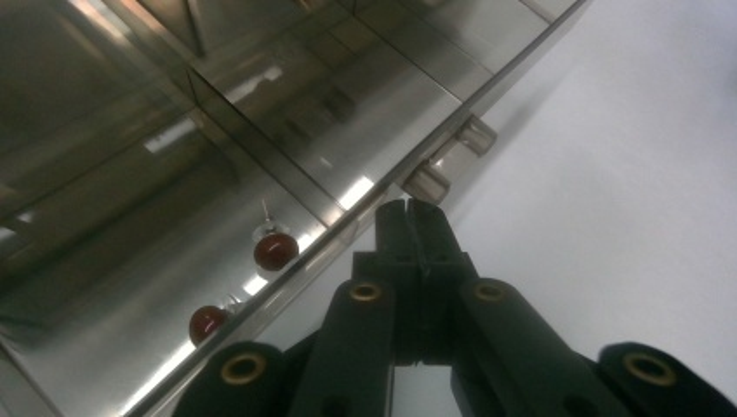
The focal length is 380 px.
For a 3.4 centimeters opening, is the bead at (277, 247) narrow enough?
Yes.
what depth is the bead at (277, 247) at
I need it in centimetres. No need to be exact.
13 centimeters.
